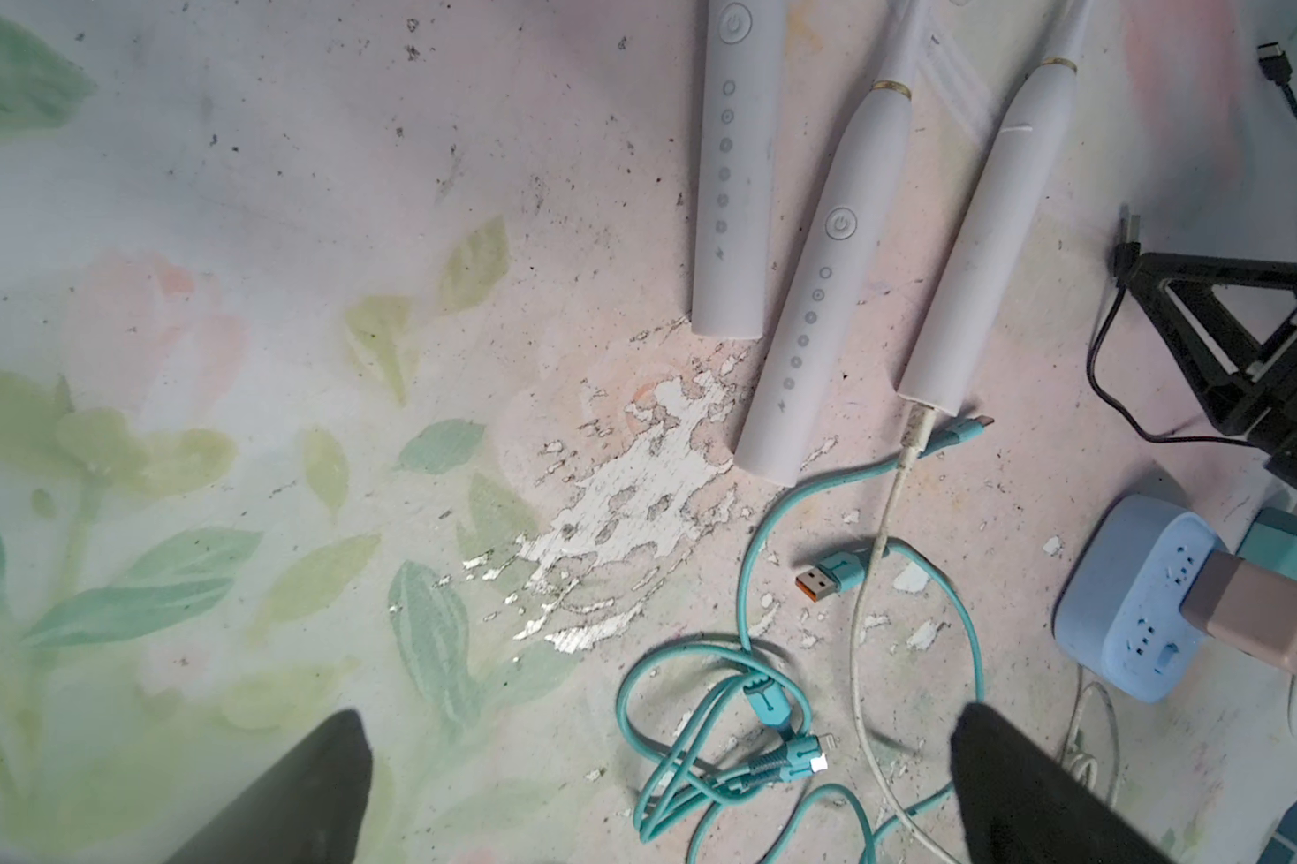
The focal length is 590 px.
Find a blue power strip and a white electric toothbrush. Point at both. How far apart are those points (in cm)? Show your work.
Blue power strip: pixel (1123, 630), depth ≈ 31.2 cm
White electric toothbrush: pixel (935, 382), depth ≈ 23.9 cm
Difference across the image ≈ 18.1 cm
Depth difference = 31.2 - 23.9 = 7.3 cm
Distance = √(difference across the image² + depth difference²) = √(18.1² + 7.3²) = 19.5 cm
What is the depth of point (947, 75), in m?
0.234
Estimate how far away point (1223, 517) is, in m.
0.389
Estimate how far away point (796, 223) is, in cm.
22.1
